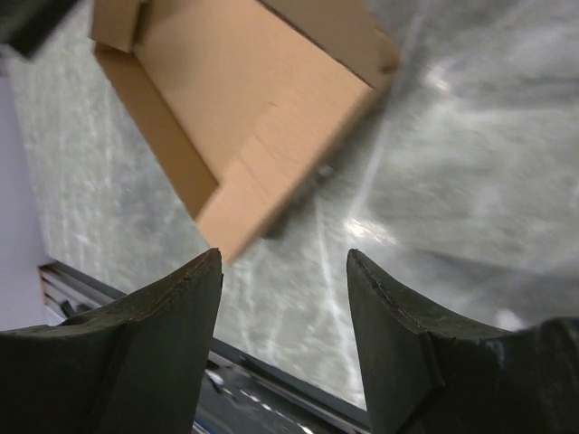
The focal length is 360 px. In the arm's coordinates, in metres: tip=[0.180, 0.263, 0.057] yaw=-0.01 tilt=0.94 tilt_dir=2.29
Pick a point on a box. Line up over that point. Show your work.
Box: pixel (242, 90)
Spot straight below the gripper: (349, 235)
Offset right in the picture ≈ -0.080 m
Offset up in the picture ≈ 0.076 m
Picture right, in the arm's axes = (cos(yaw), sin(yaw)) = (cos(-0.01), sin(-0.01)) = (1.000, -0.010)
Picture up, in the arm's axes = (-sin(yaw), cos(yaw)) = (0.010, 1.000)
Move = offset right * picture right + offset up * picture up = -0.080 * (1.000, -0.010) + 0.076 * (0.010, 1.000) = (-0.079, 0.077) m
Goal = tip + move = (0.180, 0.263) + (-0.079, 0.077) = (0.101, 0.340) m
Length of the move = sqrt((-0.079)^2 + 0.077^2) = 0.110 m
Lined up already (within 0.02 m)? 0.110 >= 0.02, so no
